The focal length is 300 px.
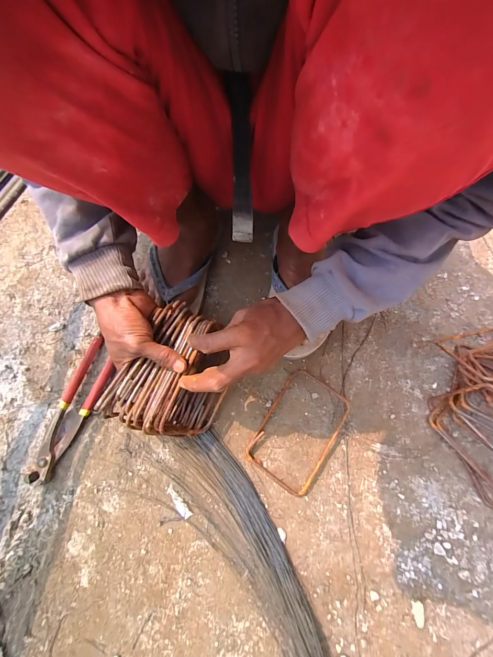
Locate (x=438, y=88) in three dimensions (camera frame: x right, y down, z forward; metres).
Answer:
(0.066, -0.083, 0.102)

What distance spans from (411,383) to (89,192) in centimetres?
46.5

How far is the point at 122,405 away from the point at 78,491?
0.16m

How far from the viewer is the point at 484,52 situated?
0.297 feet

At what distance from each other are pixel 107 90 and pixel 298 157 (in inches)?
4.80

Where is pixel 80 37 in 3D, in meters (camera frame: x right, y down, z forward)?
(-0.071, -0.125, 0.127)

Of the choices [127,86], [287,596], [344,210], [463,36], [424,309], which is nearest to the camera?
[463,36]

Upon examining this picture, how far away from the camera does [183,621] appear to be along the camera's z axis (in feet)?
1.16

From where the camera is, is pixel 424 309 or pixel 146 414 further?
pixel 424 309

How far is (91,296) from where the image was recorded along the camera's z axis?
1.081 feet

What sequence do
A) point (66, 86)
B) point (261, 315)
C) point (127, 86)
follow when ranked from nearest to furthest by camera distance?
point (66, 86) → point (127, 86) → point (261, 315)

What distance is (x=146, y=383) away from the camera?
13.96 inches

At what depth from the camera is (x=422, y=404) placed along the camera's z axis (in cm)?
43.6

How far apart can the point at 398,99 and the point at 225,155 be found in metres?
0.25

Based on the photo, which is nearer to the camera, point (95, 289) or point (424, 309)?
point (95, 289)

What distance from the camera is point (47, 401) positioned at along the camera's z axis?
445mm

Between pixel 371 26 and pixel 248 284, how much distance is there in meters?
0.41

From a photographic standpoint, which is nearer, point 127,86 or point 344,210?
point 127,86

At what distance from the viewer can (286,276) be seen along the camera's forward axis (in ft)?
1.46

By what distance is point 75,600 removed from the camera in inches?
14.20

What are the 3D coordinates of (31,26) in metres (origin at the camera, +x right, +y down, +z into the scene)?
(-0.083, -0.117, 0.115)

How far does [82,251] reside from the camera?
0.33 metres

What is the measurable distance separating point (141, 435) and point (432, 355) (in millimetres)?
453
